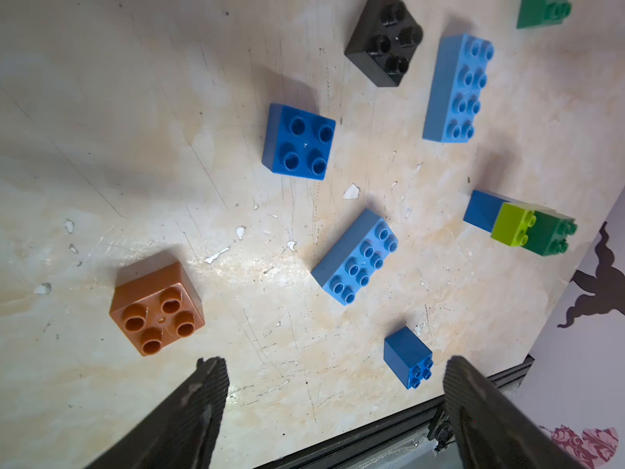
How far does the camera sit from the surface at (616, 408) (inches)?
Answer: About 20.5 inches.
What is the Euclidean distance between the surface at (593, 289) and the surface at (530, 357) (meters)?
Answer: It's about 0.217 meters.
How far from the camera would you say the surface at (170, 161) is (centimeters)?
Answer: The camera is 13.0 centimeters from the surface at (170, 161).
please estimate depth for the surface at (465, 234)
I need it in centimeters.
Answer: Roughly 27.6 centimeters.
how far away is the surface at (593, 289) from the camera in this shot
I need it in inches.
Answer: I'd say 22.2 inches.
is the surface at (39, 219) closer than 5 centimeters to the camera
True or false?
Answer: False
